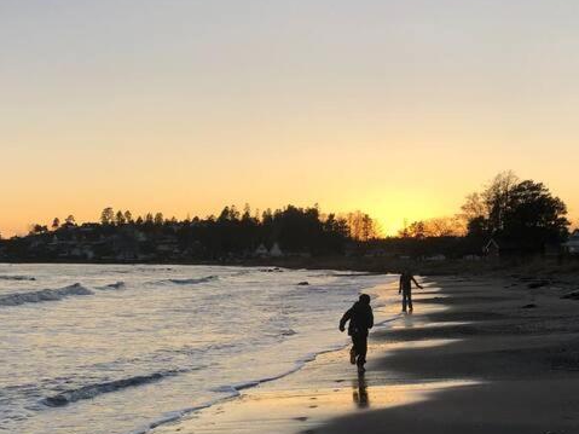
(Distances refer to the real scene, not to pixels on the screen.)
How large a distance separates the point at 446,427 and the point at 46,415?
577 cm

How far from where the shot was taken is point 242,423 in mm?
9311

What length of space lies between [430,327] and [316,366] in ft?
30.8

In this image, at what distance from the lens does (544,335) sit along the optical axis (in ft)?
61.6

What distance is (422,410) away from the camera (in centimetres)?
962

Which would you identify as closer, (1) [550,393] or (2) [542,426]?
(2) [542,426]

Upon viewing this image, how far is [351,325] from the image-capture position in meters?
13.6

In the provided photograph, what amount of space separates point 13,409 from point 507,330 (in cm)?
1447

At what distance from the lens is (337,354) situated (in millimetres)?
17123

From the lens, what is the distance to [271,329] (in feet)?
79.2

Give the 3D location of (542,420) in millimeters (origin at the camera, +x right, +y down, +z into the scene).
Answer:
(3050, 2455, 8400)

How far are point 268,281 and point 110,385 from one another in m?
65.2

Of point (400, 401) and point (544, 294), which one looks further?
point (544, 294)

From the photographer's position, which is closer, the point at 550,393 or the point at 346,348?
the point at 550,393

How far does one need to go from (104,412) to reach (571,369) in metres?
8.04

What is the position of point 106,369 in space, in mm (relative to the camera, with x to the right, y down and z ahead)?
(-3755, 3161, 14773)

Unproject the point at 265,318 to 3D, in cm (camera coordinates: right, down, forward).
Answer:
(-97, 415, 2894)

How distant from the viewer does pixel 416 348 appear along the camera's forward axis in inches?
690

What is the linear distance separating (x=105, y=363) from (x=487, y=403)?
9.03m

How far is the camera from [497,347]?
16.7 m

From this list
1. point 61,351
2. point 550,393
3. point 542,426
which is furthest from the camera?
point 61,351

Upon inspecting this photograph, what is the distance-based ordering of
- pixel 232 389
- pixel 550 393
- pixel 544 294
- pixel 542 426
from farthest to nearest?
pixel 544 294
pixel 232 389
pixel 550 393
pixel 542 426

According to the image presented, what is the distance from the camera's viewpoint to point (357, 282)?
236ft
